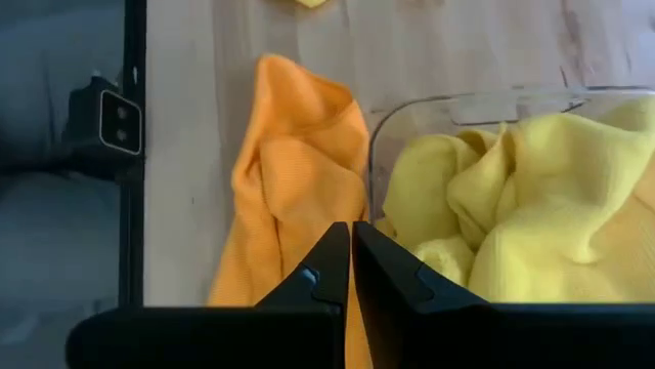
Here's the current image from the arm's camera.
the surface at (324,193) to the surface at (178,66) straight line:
18 cm
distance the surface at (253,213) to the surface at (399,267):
19 cm
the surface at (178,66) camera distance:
30 cm
